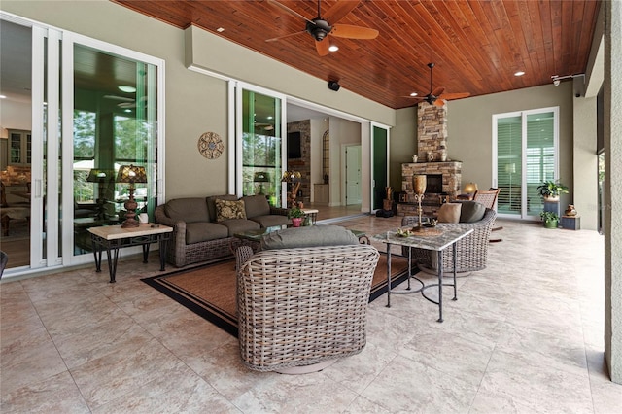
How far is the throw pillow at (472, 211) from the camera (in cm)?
369.5
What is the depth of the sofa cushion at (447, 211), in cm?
372.1
